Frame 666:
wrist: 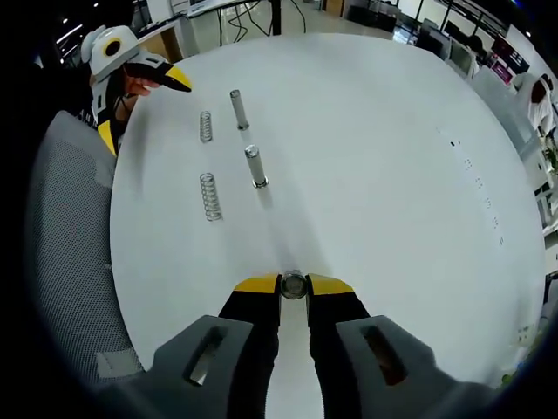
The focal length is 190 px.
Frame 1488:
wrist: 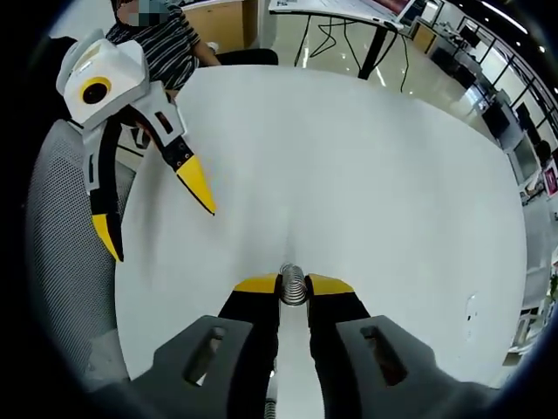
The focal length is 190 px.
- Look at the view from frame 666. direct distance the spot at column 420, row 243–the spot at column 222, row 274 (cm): 22.3
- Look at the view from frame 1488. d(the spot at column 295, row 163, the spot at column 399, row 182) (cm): 16.0
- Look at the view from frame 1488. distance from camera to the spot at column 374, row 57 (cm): 43.1
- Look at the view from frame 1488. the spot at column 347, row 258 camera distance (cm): 20.0
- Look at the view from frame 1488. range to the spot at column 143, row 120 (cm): 11.3
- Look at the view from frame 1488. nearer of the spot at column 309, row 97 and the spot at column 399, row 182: spot at column 399, row 182
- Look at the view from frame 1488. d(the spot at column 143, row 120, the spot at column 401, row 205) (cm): 32.1
